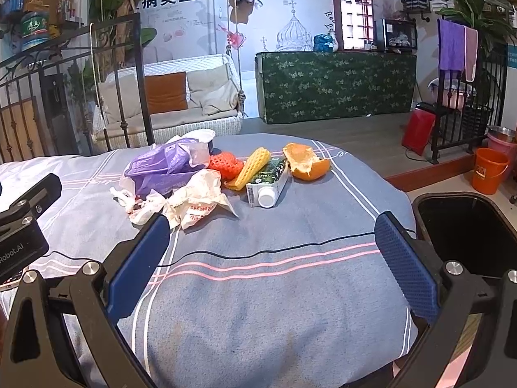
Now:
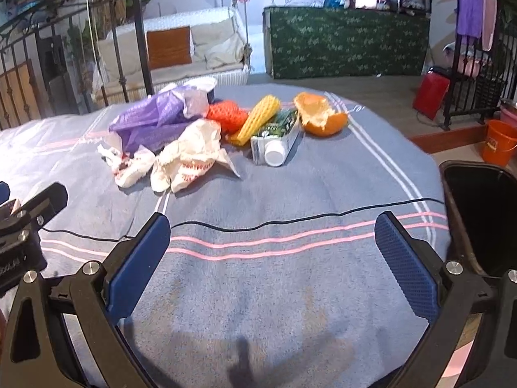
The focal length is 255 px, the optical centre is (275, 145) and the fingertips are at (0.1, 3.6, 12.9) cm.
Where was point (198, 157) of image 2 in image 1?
[203, 201]
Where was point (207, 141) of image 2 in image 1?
[210, 187]
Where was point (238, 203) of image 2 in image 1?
[237, 237]
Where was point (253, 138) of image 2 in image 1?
[248, 184]
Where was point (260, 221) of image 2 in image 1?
[255, 251]
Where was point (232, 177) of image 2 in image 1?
[231, 217]
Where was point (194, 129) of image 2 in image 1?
[199, 177]
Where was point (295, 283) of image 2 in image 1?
[283, 296]
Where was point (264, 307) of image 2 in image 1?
[260, 314]
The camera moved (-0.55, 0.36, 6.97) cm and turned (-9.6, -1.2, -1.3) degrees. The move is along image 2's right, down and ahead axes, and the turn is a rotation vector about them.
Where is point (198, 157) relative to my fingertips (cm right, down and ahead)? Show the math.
Same point in image 1: (203, 201)
Lens distortion: small
With the camera's turn undone = (203, 201) rotated by (9.6, 1.2, 1.3) degrees = (209, 156)
Disparity in x = 209 − 198 = 11 px
Pixels from centre = 209 − 275 = -66 px
Depth = (focal length × move right − pixels from centre × move ahead) ÷ disparity = (255 × (-0.55) − (-66) × 6.97) ÷ 11 = (-140.25 − (-460.02)) ÷ 11 = 319.77 ÷ 11 = 29.1 cm
Right of the camera ≈ -9.1 cm
Down from the camera ≈ 1.5 cm
Offset = (right, down, depth) − fingertips = (-9.1, 1.5, 29.1) − (0.1, 3.6, 12.9) = (-9.2, -2.1, 16.2) cm
Between the fingers? no
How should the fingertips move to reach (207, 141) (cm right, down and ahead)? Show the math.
Same point in image 1: (210, 187)
Lens distortion: small
With the camera's turn undone = (210, 187) rotated by (9.6, 1.2, 1.3) degrees = (216, 142)
Disparity in x = 216 − 207 = 9 px, too small to triangulate
Depth ≈ 31.7 cm
Right of the camera ≈ -8.7 cm
Down from the camera ≈ -0.5 cm
Offset = (right, down, depth) − fingertips = (-8.7, -0.5, 31.7) − (0.1, 3.6, 12.9) = (-8.8, -4.1, 18.8) cm
Between the fingers? no
